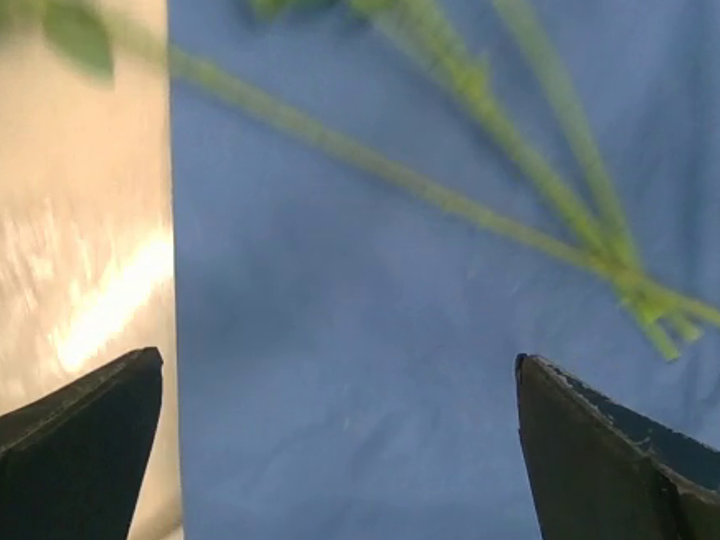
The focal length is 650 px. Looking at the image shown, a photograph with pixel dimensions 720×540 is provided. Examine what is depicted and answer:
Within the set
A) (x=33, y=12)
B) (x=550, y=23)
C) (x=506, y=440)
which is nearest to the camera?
(x=33, y=12)

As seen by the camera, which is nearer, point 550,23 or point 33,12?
point 33,12

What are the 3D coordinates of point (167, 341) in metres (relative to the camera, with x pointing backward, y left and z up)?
(-0.310, 0.092, -0.034)

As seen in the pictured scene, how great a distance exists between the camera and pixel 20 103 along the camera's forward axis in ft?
0.950

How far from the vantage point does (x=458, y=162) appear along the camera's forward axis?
0.312 metres

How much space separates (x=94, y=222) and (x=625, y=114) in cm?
26.3

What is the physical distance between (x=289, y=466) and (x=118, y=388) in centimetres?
20.8

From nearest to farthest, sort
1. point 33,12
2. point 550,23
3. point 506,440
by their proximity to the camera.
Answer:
point 33,12, point 550,23, point 506,440

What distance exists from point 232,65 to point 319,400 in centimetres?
16.4

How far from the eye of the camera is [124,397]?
0.126 meters

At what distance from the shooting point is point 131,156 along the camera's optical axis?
0.975 feet

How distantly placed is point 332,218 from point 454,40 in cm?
10.3

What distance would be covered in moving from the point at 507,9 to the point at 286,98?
11.5 cm

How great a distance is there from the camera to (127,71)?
29.2 cm

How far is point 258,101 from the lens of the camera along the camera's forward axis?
297 mm

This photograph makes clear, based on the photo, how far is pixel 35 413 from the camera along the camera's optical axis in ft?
0.336

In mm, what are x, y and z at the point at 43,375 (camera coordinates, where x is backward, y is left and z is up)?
(-306, 149, -50)

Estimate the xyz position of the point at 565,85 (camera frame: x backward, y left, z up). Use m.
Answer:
(-0.314, -0.102, 0.091)

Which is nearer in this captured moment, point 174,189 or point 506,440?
point 174,189

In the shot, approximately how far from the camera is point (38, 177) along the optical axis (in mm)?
294

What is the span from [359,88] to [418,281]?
0.318 feet

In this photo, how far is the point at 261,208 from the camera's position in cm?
30.3

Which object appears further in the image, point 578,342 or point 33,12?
point 578,342
